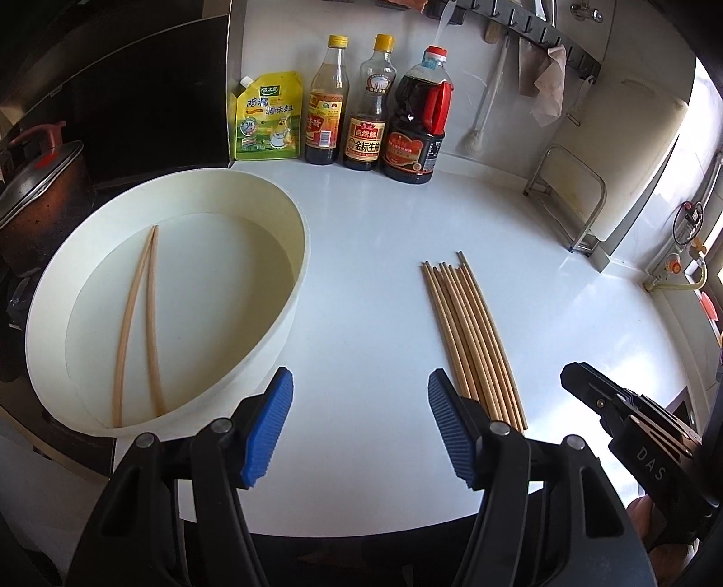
(1) Need to know how much deeper the spot at pixel [284, 71] is than the spot at pixel [269, 444].
Solution: The spot at pixel [284, 71] is farther by 10.8 inches.
(2) Check whether the distance from the camera to the spot at pixel [138, 405] is below 10 inches. Reply YES or NO.
Solution: YES
(3) How far is the spot at pixel [284, 71] to the spot at pixel [156, 393]?
Solution: About 20.7 inches apart.
(4) Please compute the straight-line distance between the spot at pixel [198, 318] and the spot at pixel [269, 444].
Solution: I'd say 6.6 inches.
(5) Find the distance between the spot at pixel [353, 394] and the camera.
Solution: It's roughly 8.5 inches from the lens.
(6) Please tell me the depth of the spot at pixel [198, 318] as seen from the camera.
Solution: Its depth is about 8.1 inches.
